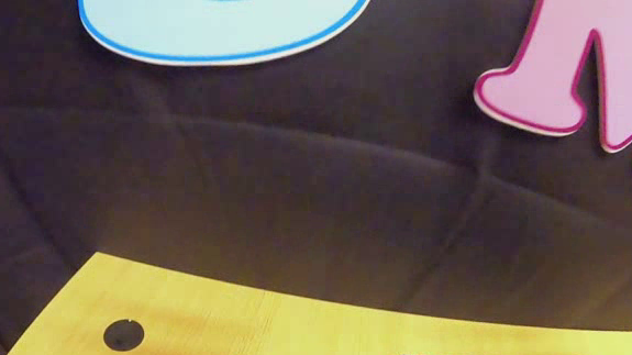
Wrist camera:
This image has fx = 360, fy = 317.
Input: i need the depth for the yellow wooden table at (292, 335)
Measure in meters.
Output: 0.392 m
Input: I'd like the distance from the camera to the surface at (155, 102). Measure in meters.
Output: 0.342 m
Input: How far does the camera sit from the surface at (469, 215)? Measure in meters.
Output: 0.357 m
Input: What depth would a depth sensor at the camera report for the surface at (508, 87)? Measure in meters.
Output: 0.277 m
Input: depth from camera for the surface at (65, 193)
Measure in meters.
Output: 0.424 m
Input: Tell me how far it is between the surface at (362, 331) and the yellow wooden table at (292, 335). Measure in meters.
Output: 0.092 m
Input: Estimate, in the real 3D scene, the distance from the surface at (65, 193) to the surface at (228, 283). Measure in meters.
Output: 0.292 m
